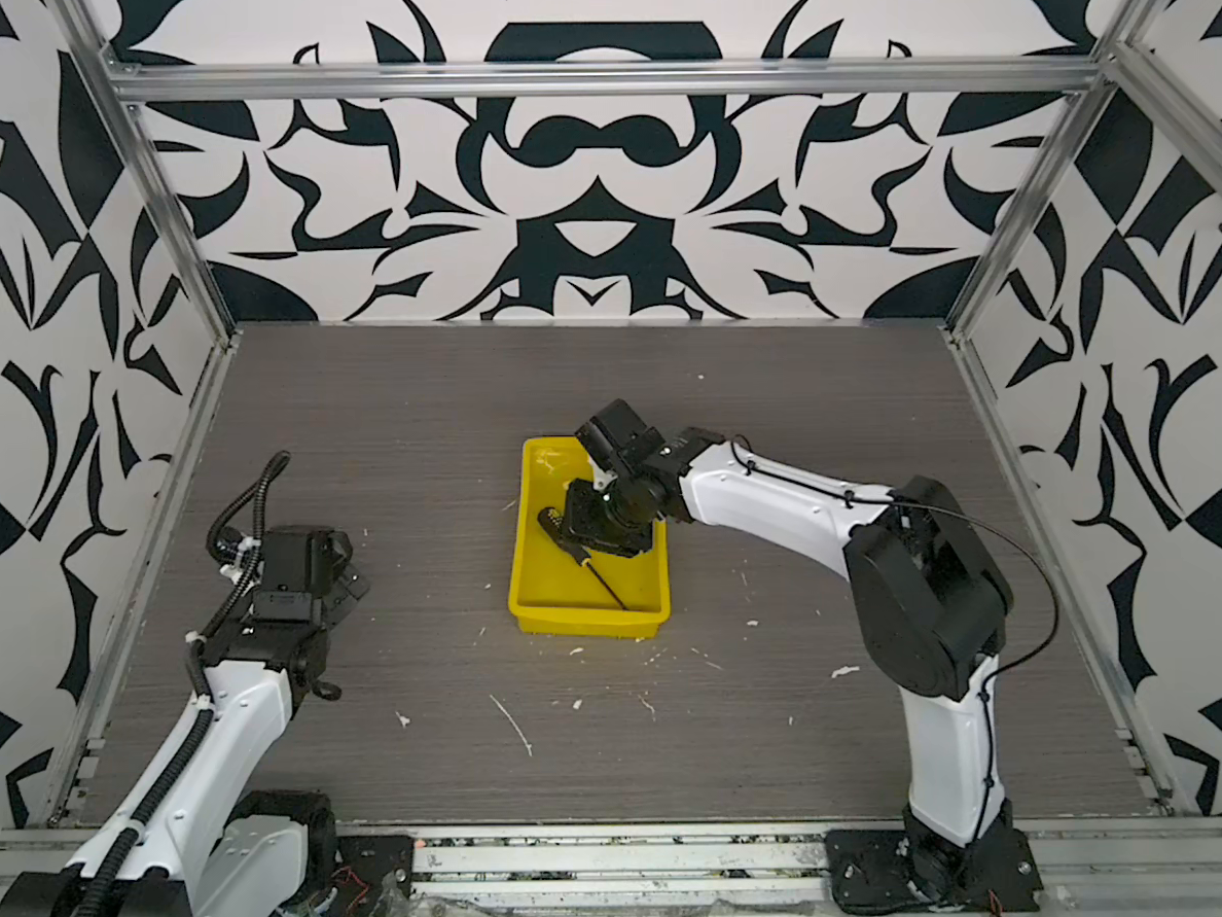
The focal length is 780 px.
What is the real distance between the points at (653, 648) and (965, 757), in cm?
37.3
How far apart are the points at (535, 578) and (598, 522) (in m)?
0.152
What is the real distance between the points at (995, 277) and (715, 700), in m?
0.773
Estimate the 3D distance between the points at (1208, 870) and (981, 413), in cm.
60.5
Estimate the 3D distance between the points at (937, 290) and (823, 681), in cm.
67.7
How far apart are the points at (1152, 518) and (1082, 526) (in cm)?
12.7
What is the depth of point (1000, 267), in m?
1.166
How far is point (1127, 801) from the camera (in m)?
0.811
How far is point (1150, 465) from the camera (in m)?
0.886
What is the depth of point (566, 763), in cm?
82.2
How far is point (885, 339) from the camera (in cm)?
124.7
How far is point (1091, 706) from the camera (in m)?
0.874
